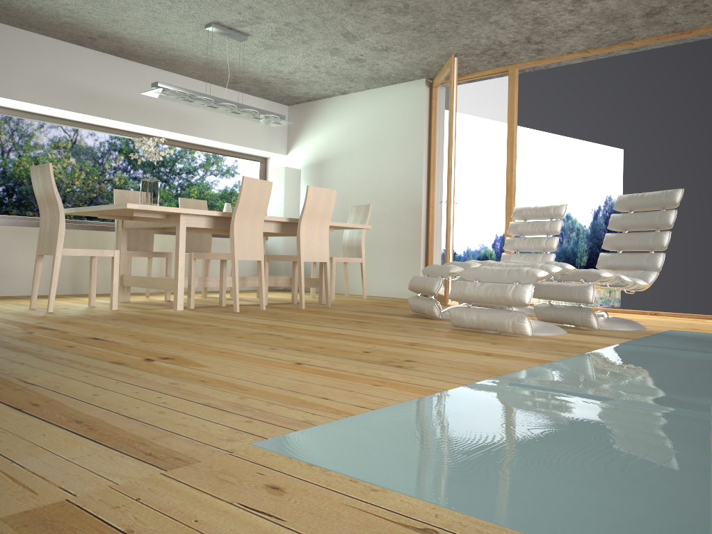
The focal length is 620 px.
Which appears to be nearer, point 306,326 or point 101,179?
point 306,326

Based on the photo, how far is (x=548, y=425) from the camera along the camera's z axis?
1.57 m

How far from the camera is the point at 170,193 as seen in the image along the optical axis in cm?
736

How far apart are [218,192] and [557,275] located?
5.13 m

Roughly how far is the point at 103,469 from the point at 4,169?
573 cm

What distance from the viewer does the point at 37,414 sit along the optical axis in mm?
1555

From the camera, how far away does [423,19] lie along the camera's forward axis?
517 cm

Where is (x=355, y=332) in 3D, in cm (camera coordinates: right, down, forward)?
(0, 48, 353)

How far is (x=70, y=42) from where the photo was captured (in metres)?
5.99

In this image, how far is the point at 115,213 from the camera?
4776mm

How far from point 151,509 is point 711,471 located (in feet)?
3.55

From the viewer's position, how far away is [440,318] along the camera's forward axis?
4366 mm

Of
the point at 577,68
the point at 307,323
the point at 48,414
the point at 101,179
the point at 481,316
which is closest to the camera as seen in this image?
the point at 48,414

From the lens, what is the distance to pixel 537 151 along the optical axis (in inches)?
241

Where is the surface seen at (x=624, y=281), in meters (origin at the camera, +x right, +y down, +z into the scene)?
(1.75, 0.22, 4.02)

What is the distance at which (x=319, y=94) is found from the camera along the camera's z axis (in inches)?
301

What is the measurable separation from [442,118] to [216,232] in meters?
2.57

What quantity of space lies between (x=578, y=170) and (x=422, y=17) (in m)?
2.08

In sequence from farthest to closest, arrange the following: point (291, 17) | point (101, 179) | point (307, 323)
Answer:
point (101, 179) > point (291, 17) > point (307, 323)

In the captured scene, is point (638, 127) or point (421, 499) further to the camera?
point (638, 127)

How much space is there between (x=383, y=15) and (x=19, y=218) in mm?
3994

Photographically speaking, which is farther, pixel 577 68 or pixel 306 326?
pixel 577 68

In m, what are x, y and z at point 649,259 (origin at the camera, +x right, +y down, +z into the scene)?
(2.00, 0.08, 4.22)
